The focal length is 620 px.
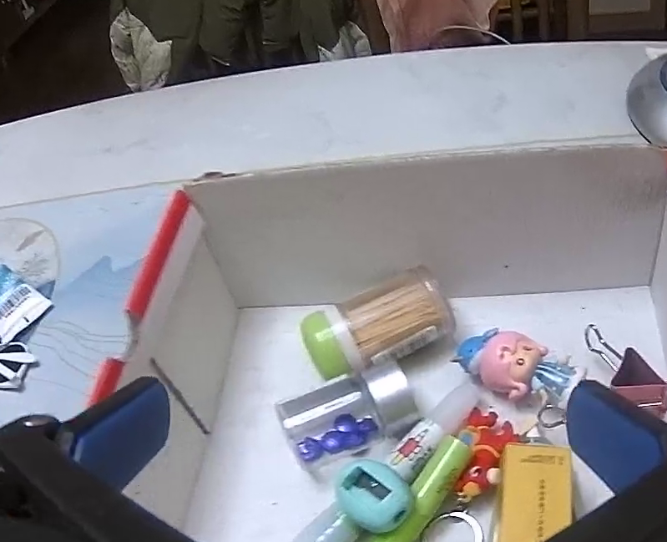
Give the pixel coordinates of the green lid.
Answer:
[323, 346]

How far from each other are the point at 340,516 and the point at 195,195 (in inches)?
7.87

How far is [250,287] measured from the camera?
41.8cm

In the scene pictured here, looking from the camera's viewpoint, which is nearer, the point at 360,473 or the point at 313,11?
the point at 360,473

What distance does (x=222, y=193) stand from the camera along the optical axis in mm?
363

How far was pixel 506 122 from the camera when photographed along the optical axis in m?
0.52

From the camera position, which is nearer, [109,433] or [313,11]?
[109,433]

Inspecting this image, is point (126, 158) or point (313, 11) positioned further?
point (313, 11)

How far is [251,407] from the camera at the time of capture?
0.38 m

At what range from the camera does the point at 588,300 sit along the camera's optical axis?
1.221 ft

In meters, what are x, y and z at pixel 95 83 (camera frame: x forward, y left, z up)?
(2.784, 1.168, 0.898)

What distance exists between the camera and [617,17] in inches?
78.29

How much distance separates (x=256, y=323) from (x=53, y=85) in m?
3.02

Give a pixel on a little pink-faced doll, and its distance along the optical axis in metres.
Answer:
(510, 358), 0.325 metres

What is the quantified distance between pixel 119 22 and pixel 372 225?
3.985 feet

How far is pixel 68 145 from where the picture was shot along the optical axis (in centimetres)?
68.2

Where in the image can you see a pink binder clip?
(639, 377)

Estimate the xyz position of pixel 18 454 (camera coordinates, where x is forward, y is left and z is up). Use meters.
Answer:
(0.081, 0.046, -0.027)

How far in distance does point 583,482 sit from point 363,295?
164mm

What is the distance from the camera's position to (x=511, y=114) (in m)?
0.53

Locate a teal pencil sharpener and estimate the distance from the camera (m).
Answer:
(372, 492), 0.286 m

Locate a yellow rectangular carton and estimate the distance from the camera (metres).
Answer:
[530, 496], 0.248 metres
